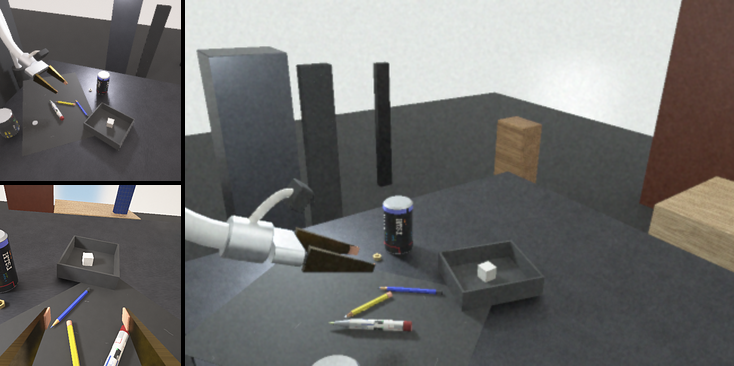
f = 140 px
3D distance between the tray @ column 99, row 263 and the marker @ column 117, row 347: 10.1 inches.
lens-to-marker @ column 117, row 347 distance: 9.0 inches.
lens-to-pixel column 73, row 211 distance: 49.8 inches.
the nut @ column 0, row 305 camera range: 10.1 inches.
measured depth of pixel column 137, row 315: 12.1 inches.
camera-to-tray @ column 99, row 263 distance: 17.0 inches.
